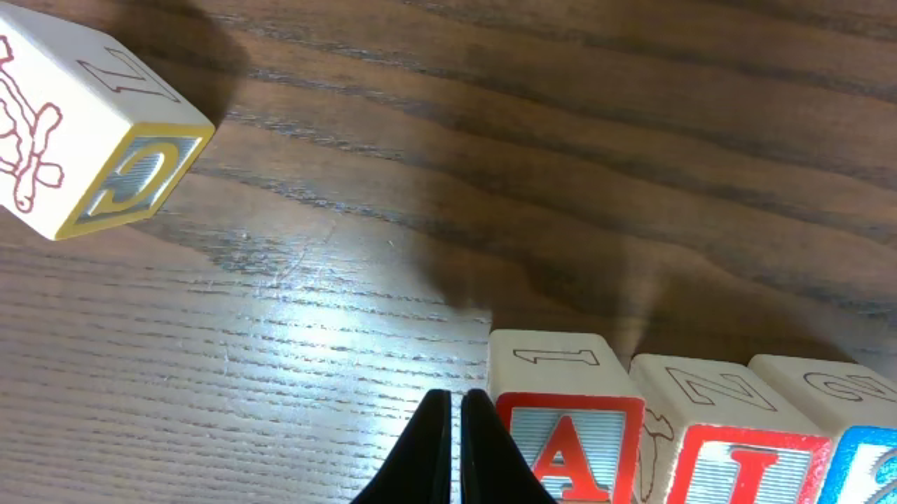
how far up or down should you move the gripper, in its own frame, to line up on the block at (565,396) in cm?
0.8 centimetres up

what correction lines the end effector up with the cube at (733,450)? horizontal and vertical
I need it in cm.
5.6 centimetres right, 0.1 centimetres down

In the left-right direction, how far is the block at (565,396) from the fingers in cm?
2.3 centimetres right

